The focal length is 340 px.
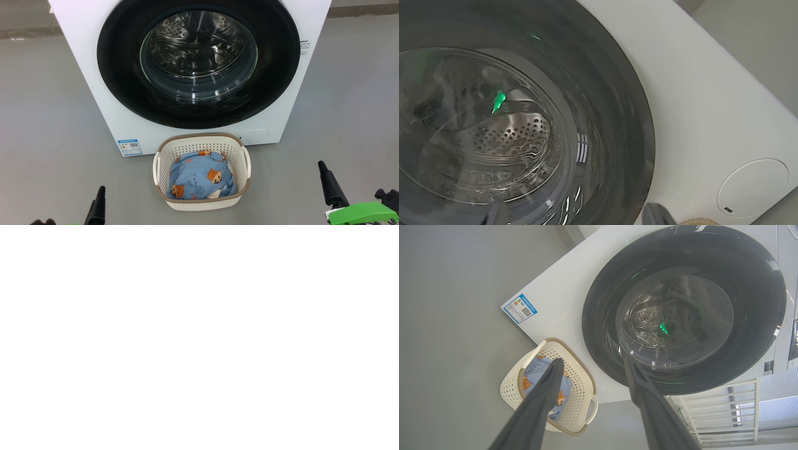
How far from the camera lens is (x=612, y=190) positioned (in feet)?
1.373

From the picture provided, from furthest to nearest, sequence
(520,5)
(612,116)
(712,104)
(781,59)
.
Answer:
(781,59) → (712,104) → (612,116) → (520,5)

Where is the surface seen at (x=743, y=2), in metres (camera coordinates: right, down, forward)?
(0.367, -0.275, 0.961)

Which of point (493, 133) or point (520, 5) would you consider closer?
point (520, 5)

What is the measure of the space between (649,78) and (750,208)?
0.278m

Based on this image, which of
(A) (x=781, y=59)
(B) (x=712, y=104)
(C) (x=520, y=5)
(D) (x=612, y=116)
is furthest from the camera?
(A) (x=781, y=59)

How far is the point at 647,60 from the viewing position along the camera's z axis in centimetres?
39.4

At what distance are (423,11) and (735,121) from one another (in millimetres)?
373

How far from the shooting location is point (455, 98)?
420 mm

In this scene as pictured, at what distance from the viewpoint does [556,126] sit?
44.2cm

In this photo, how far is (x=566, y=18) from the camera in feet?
1.052

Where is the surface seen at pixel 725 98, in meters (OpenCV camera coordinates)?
(0.150, -0.015, 0.433)

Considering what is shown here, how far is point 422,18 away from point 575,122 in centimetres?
19.7

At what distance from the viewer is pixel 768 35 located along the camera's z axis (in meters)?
0.810

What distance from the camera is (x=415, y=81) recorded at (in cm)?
39.3

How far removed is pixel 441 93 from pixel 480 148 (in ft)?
0.305

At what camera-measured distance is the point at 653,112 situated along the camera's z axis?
1.393 feet

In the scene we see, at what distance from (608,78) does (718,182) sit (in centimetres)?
24.7

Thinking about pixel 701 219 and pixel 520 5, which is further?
pixel 701 219

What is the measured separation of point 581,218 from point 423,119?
240 millimetres

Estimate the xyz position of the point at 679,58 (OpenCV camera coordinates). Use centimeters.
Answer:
(8.7, -5.7, 40.0)

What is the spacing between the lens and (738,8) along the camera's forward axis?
971 millimetres

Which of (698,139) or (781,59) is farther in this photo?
(781,59)
